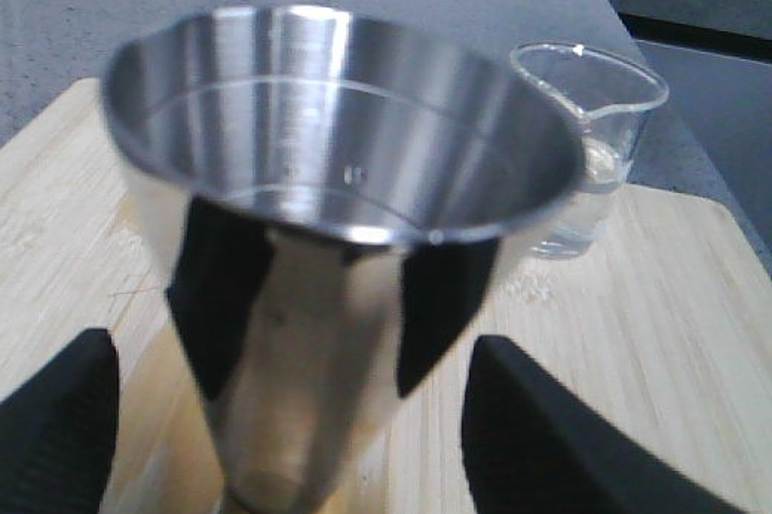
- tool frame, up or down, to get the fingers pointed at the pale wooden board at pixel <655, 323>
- In the tool frame, the vertical direction toward the pale wooden board at pixel <655, 323> is down.
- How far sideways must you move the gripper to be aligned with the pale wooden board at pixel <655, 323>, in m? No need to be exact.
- Measured left/right from the fingertips, the pale wooden board at pixel <655, 323> sits 0.11 m right.
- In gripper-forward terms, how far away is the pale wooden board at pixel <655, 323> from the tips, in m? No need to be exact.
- Moving straight along its axis, the tool tip reaches the level of the pale wooden board at pixel <655, 323> after 0.10 m.
